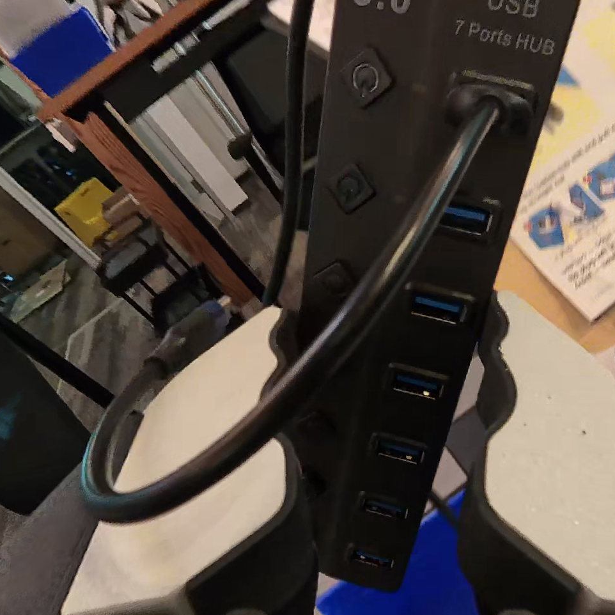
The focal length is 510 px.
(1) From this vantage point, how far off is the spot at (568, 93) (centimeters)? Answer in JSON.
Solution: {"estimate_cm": 37.4}
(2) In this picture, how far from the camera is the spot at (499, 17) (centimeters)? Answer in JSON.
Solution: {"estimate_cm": 9.4}
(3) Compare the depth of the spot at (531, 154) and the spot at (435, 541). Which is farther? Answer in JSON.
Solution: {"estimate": "spot at (435, 541)"}
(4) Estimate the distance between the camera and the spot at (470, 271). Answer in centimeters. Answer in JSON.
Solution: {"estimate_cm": 11.2}
